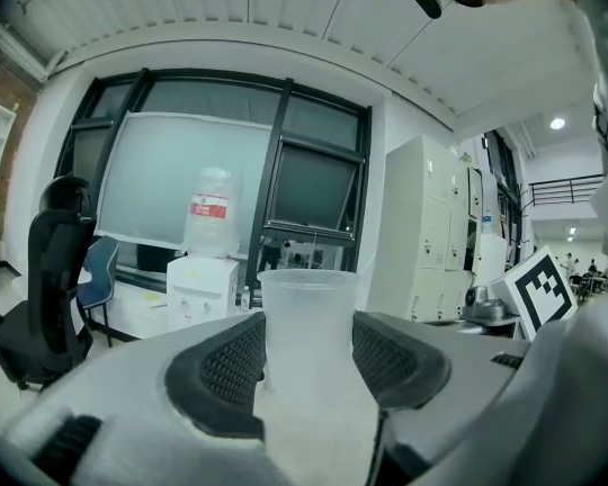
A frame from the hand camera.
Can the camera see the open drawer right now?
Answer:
no
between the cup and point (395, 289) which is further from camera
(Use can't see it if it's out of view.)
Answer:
point (395, 289)
